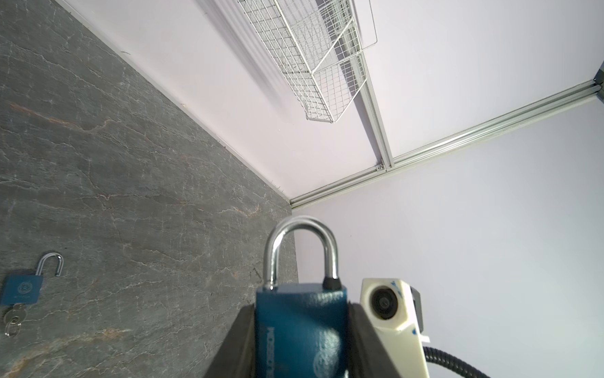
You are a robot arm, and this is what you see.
Need depth of the blue padlock at x=301, y=338 from the camera. Give it in inches.
Answer:
3.0
Need depth of pixel x=104, y=246 from the camera. Give it in inches.
Answer:
11.6
Need depth of pixel x=460, y=55 from the camera. Give it in inches.
Answer:
20.9
Need depth of pixel x=248, y=207 from the camera. Give it in inches.
Answer:
24.6
Need depth of pixel x=370, y=12 from the camera. Give it in inches.
Answer:
16.8
